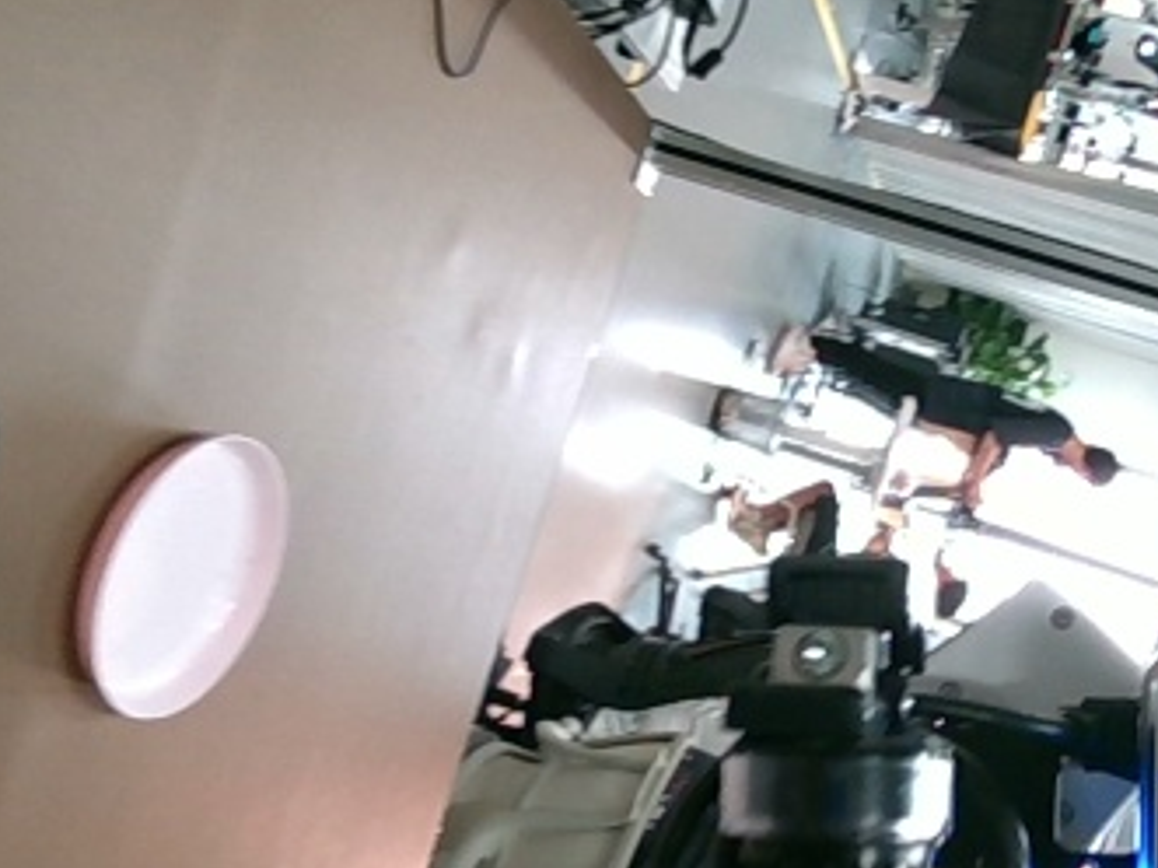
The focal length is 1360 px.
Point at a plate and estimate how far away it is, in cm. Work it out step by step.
Pixel: (190, 547)
Edge pixels: (125, 711), (236, 435)
Apparent span = √((236 − 125)² + (711 − 435)²) = 297 px
True span ≈ 18.3 cm
Distance from the camera = focal length × true span ÷ apparent span = 1360 × 18.3 ÷ 297 = 83.8 cm
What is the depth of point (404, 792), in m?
1.391
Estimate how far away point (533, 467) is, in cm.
145.9
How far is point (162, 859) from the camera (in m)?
0.957
